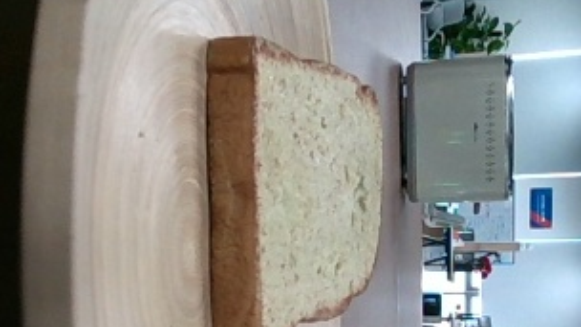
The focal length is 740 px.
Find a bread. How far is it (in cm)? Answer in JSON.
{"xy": [295, 125], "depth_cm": 28.3}
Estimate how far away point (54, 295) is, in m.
0.11
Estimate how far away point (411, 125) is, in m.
1.27
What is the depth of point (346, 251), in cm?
33.6
